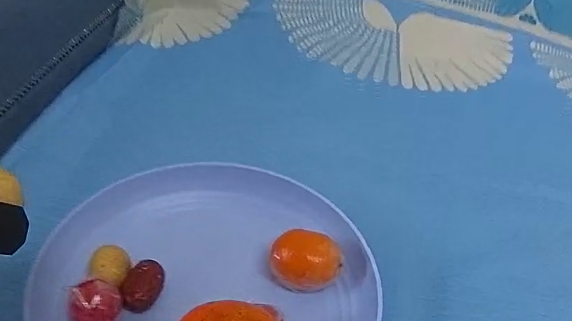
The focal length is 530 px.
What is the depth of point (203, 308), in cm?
14.3
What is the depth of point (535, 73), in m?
0.468
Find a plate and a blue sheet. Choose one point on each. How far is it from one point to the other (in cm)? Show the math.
Plate: pixel (208, 220), depth ≈ 33.9 cm
Blue sheet: pixel (513, 214), depth ≈ 34.7 cm
Difference across the image ≈ 22.2 cm
Depth difference = 34.7 − 33.9 = 0.8 cm
Straight-line distance = √(difference across the image² + depth difference²) = √(22.2² + 0.8²) = 22.2 cm
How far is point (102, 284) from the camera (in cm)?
27.9
